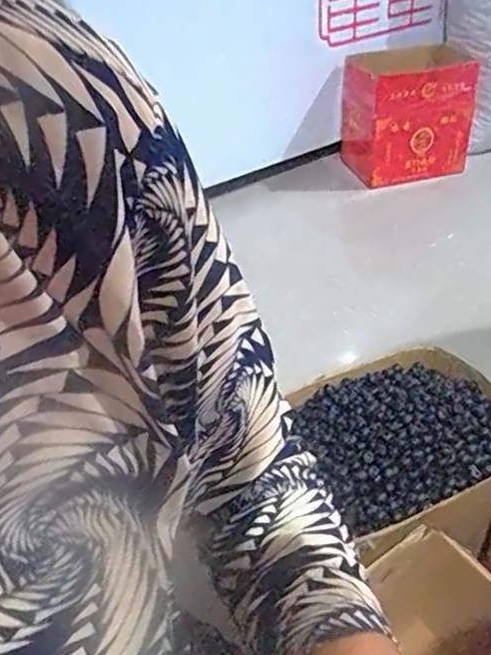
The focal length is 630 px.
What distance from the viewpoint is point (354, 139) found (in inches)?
69.09

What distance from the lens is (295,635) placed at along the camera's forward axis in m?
0.262

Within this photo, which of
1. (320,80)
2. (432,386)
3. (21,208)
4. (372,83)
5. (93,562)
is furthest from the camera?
(320,80)

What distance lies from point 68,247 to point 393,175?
5.304 feet

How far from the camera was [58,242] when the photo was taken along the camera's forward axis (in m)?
0.188

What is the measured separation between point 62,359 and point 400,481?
1.962 ft

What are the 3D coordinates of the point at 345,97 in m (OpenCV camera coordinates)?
(0.280, -0.640, 1.747)

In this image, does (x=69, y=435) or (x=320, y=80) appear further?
(x=320, y=80)

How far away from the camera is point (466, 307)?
211.0 centimetres

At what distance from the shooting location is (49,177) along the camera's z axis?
179 mm

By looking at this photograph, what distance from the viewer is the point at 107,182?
184 mm

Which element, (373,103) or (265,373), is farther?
(373,103)

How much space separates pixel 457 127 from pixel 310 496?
157.6 centimetres

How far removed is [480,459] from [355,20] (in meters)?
1.329

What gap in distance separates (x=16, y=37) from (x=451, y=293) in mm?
2126

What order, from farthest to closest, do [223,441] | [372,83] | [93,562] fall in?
[372,83] → [223,441] → [93,562]

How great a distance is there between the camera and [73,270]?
19.2cm

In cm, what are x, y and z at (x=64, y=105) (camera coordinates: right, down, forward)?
(-5.0, -6.2, 17.9)

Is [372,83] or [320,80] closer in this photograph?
[372,83]

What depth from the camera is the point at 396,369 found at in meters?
0.872

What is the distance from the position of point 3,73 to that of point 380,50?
1.732m

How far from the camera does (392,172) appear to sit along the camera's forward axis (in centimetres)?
168.0

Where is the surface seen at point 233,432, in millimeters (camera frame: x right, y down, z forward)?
(-6, 52, 307)
